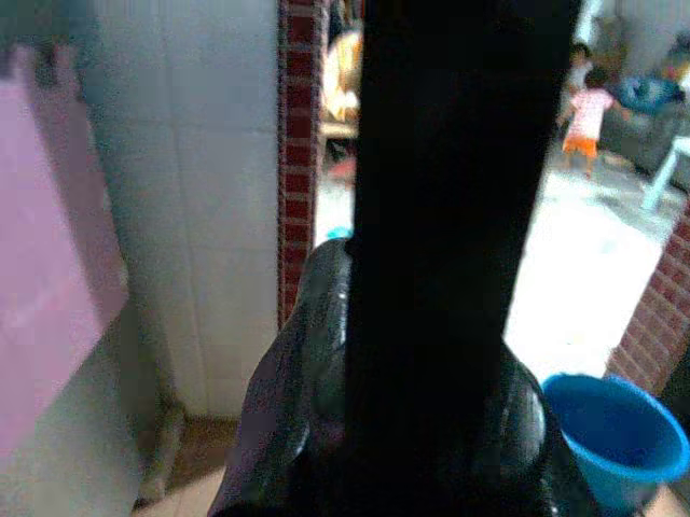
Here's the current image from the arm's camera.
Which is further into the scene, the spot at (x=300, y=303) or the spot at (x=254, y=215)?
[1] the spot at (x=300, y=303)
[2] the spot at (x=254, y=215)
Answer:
2
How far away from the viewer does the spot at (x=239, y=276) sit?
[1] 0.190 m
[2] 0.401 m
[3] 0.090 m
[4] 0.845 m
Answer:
4
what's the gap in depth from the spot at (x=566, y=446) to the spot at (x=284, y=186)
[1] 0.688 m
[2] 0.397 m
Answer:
1
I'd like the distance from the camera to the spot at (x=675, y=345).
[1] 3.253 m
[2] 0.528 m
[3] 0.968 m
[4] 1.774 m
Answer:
3
